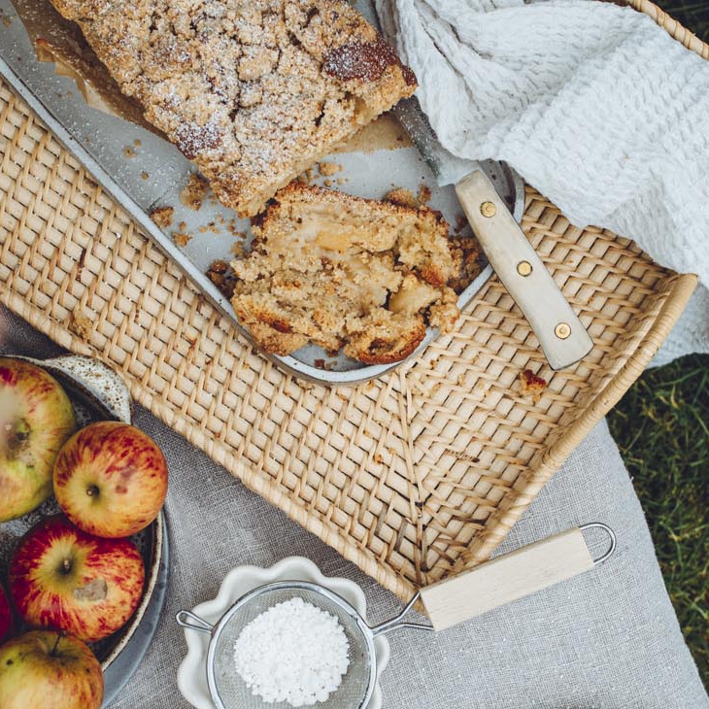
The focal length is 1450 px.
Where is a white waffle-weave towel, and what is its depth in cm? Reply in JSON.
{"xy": [511, 10], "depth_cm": 76.1}
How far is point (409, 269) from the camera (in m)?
0.78
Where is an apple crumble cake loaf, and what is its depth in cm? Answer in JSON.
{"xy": [212, 12], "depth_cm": 77.0}
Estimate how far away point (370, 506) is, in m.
0.77
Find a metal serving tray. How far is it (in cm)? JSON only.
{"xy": [171, 171], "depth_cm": 79.8}
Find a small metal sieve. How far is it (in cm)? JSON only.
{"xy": [359, 637], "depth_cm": 74.1}
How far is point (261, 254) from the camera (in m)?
0.78
